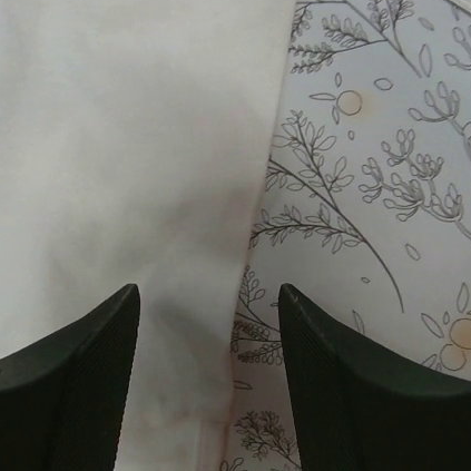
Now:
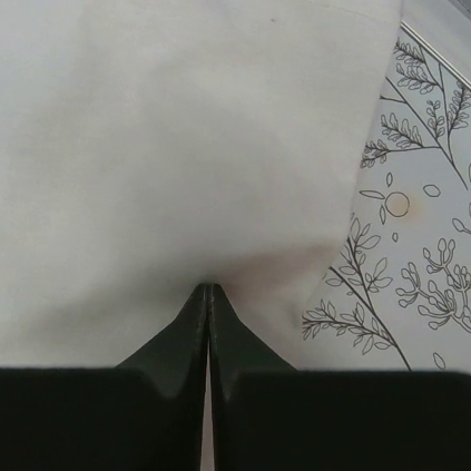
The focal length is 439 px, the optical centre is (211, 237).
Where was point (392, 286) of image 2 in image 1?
[354, 183]
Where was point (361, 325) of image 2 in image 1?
[327, 225]
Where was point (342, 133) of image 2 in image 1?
[285, 42]
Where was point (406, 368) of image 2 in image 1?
[379, 262]
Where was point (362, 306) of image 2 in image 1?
[326, 207]
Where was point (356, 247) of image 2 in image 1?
[313, 150]
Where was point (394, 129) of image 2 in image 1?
[337, 30]
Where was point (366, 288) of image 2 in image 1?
[328, 189]
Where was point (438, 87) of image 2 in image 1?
out of view
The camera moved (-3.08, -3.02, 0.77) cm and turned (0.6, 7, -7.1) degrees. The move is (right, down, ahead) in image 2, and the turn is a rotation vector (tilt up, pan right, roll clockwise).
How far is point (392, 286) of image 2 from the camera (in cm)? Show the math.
Match in image 1: (354, 183)
Lens distortion: small
With the camera's turn undone = (354, 183) rotated by (-0.6, -7, 7.1) degrees = (302, 204)
Disparity in x = 302 - 392 = -90 px
Pixels from centre = 302 - 211 = 91 px
Depth = (focal length * move right - pixels from centre * move ahead) / disparity = (439 * (-3.08) - 91 * 0.77) / (-90) = (-1352.12 - 70.07) / (-90) = -1422.19 / (-90) = 15.8 cm
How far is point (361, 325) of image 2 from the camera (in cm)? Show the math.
Match in image 1: (327, 225)
Lens distortion: small
With the camera's turn undone = (327, 225) rotated by (-0.6, -7, 7.1) degrees = (272, 241)
Disparity in x = 272 - 361 = -89 px
Pixels from centre = 272 - 211 = 61 px
Depth = (focal length * move right - pixels from centre * move ahead) / disparity = (439 * (-3.08) - 61 * 0.77) / (-89) = (-1352.12 - 46.97) / (-89) = -1399.09 / (-89) = 15.7 cm
